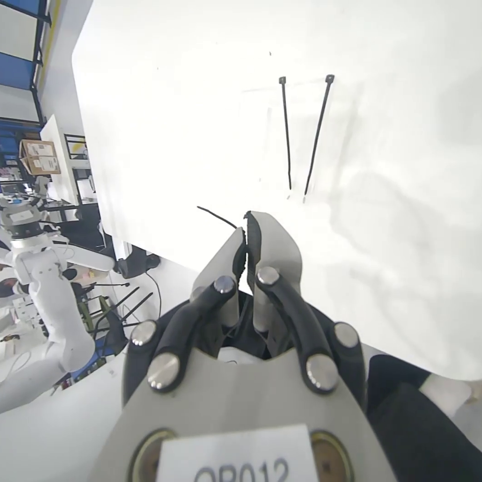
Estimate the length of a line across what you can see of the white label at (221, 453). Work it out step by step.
Real size ≈ 3.3 cm
Opposite edges: (160, 453), (311, 453)
Size in pixels = 311 − 160 = 151 px
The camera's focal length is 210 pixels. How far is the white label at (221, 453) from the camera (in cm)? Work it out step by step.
Distance = focal length × real size ÷ size in pixels = 210 × 3.3 ÷ 151 = 4.6 cm
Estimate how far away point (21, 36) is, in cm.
273.3
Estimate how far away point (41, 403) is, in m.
0.40
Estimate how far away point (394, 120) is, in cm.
15.8
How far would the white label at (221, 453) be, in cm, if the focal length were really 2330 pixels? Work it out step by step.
Distance = focal length × real size ÷ size in pixels = 2330 × 3.3 ÷ 151 = 50.9 cm
